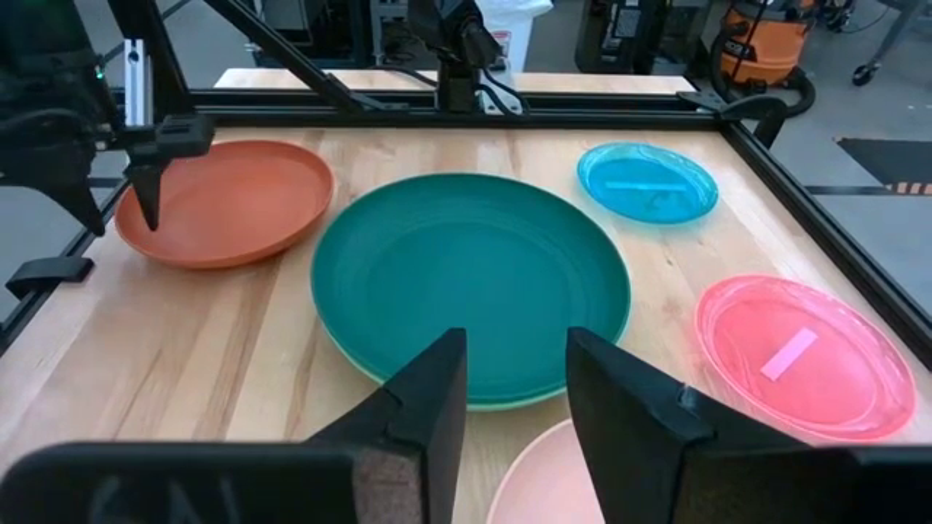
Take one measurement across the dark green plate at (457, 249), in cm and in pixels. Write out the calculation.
Actual size ≈ 23.6 cm
Edge pixels: (320, 242), (620, 333)
Size in the image = sqrt((620 - 320)^2 + (333 - 242)^2) = 313 px
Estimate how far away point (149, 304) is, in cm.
38.0
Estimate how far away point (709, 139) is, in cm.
61.8
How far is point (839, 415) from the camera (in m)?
0.331
